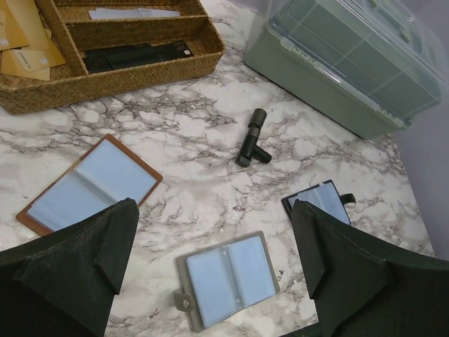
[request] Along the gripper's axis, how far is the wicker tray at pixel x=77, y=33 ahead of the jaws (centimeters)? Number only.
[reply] 32.1
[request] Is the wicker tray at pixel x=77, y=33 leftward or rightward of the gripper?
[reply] left
